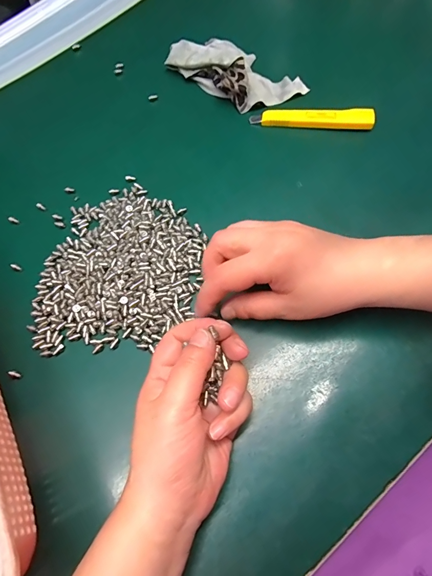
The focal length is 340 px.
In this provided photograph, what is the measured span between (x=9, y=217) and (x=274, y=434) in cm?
31.7

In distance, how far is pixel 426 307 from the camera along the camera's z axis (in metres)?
0.246

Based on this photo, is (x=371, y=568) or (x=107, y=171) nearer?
(x=371, y=568)

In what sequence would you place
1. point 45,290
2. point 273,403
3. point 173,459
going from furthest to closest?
point 45,290, point 273,403, point 173,459

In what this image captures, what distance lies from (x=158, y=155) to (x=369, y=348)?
0.925ft

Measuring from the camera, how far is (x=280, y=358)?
271 millimetres

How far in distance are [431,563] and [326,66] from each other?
0.599 meters

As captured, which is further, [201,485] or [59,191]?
[59,191]

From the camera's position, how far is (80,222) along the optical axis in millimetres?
333

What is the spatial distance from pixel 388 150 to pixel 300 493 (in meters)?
0.335

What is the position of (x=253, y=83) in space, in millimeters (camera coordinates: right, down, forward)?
(42, -227, 381)

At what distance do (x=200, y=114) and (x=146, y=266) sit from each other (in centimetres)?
20.3

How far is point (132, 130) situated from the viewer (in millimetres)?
382

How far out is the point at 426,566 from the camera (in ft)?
0.647

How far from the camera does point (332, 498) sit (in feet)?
0.756

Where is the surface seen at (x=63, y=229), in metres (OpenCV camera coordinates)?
(-0.147, -0.057, 0.333)

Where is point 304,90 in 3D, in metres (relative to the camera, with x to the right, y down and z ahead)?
(0.100, -0.224, 0.390)

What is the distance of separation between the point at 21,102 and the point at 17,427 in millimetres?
372

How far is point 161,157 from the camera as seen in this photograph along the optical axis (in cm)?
37.0

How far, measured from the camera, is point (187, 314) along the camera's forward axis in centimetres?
28.6

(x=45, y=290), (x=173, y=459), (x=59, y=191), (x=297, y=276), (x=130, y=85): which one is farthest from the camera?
(x=130, y=85)

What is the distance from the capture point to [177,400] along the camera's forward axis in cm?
19.6

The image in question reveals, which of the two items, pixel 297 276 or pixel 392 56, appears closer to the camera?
pixel 297 276
